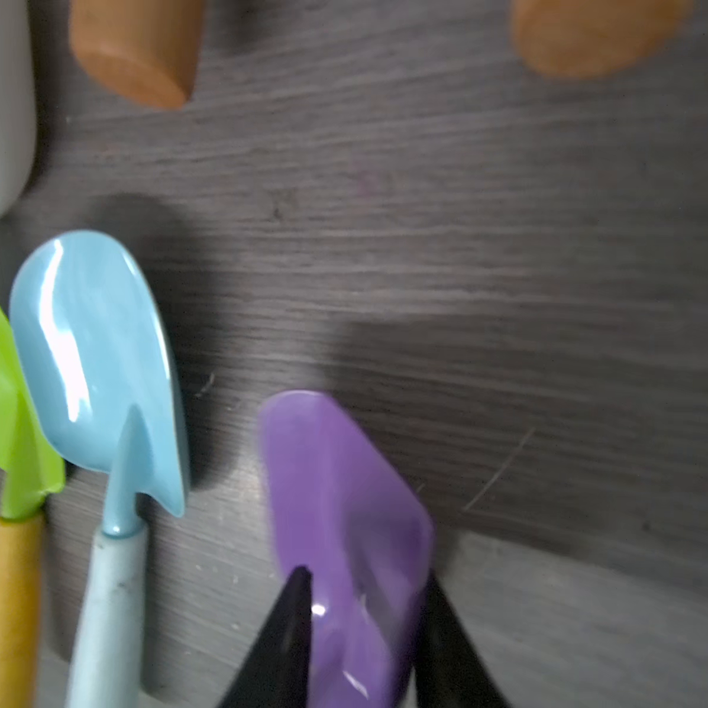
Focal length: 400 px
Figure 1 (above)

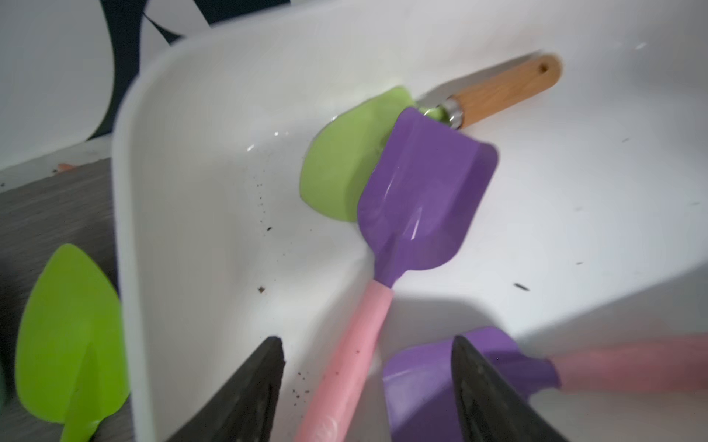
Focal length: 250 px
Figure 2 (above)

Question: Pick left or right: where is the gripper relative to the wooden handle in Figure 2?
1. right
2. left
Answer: 2. left

